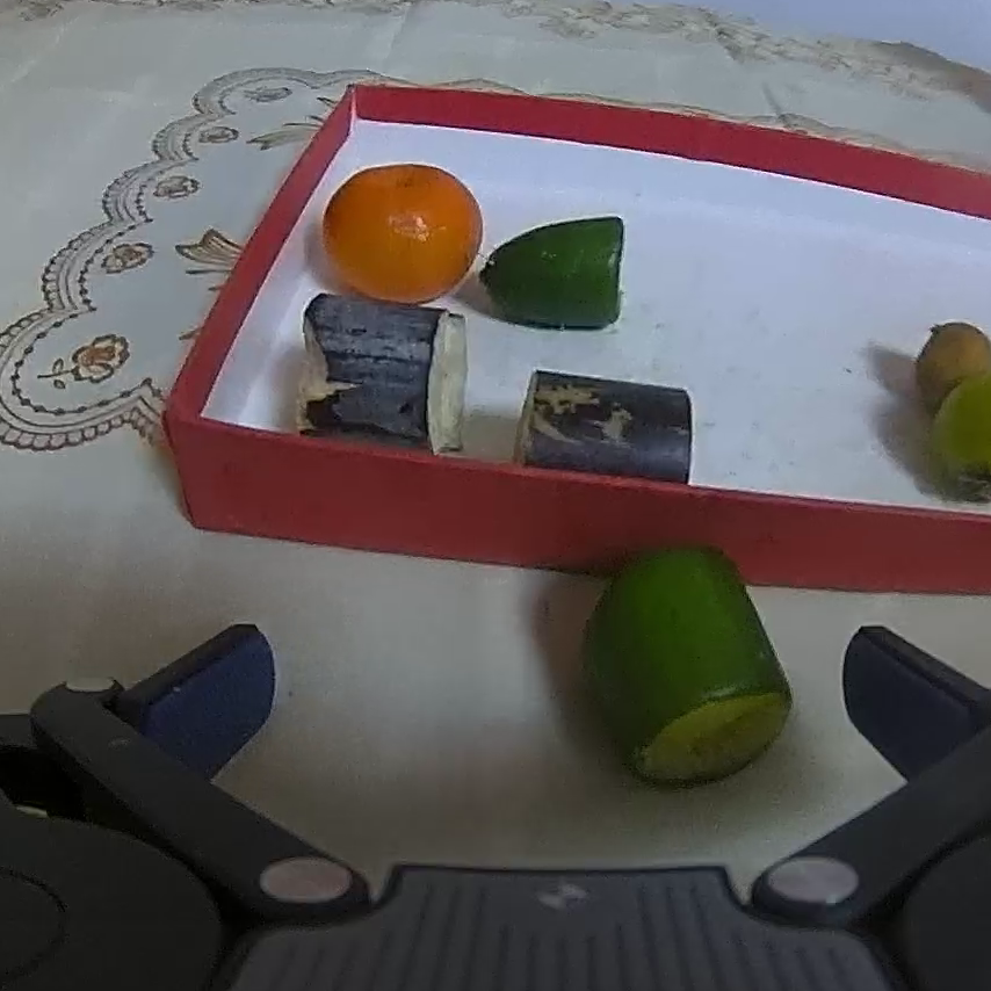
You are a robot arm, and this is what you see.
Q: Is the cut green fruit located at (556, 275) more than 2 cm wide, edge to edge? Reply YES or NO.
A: YES
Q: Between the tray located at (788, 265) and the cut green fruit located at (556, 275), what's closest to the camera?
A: the cut green fruit
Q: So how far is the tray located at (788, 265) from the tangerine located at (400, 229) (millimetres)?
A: 138 mm
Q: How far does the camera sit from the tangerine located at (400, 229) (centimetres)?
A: 22.8 cm
